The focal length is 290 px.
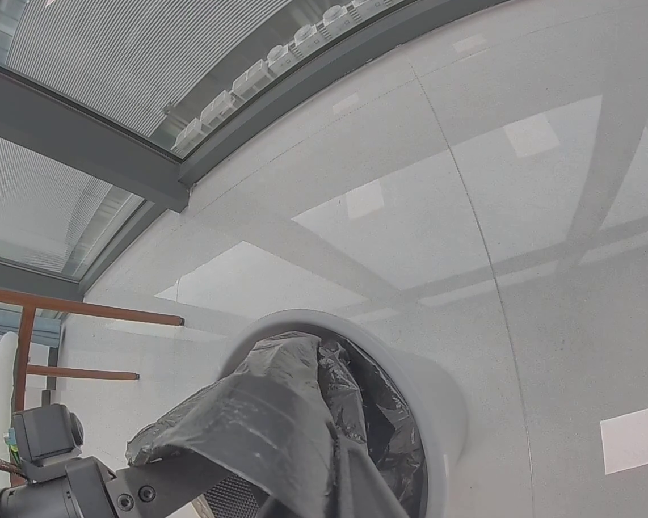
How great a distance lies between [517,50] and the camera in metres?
0.417

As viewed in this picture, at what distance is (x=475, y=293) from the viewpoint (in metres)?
0.359

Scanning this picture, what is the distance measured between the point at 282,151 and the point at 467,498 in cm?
76.0

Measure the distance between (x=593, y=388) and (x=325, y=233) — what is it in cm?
47.1

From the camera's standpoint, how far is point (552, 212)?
0.326 m

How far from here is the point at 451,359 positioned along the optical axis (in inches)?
13.74

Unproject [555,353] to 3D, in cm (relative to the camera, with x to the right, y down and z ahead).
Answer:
(27.5, 10.5, 27.7)

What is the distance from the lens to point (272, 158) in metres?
0.719

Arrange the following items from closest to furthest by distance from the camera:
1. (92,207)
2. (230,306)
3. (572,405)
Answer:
(572,405) → (230,306) → (92,207)

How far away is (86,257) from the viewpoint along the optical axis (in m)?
1.320

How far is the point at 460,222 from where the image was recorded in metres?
0.401

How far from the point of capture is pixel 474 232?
384 millimetres

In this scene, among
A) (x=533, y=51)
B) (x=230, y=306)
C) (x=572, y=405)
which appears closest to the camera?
(x=572, y=405)

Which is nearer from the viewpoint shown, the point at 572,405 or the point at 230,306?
the point at 572,405

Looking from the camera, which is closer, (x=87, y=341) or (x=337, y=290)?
(x=337, y=290)

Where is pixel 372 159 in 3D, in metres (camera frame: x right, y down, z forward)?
(0.089, -0.186, 0.532)

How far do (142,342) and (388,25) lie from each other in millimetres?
1134

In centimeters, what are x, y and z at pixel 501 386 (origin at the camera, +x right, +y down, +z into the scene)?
(21.8, 15.1, 30.2)

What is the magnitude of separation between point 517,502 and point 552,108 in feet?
1.797

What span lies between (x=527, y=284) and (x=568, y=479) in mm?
241

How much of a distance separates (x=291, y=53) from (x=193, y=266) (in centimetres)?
62.0

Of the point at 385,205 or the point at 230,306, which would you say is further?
the point at 230,306

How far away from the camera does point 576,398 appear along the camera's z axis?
244 millimetres
